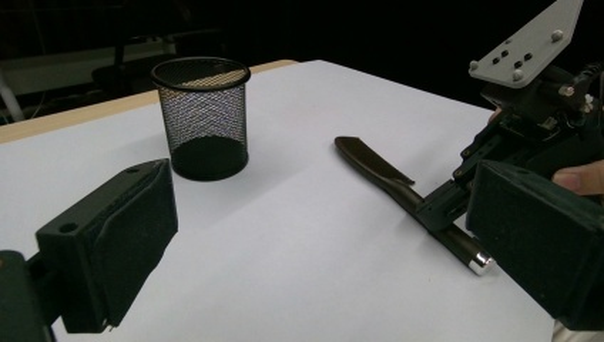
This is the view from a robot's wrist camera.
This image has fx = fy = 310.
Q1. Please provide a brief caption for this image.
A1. Robotic grippers and mesh cup on white tabletop

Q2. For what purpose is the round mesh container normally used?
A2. It is normally used to hold pens, pencils and other small stationery items.

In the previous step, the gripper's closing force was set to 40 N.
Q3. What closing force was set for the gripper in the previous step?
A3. 40 N

Q4. Okay, the point at (371, 166) versus pixel (42, 94): which one's closer to the camera?
A4. point at (371, 166)

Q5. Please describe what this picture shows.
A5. A black wire-mesh cup and a long, dark-handled object stand and lie on a white surface, with black gripper parts in the foreground and another gripper device at the right touching the long object.

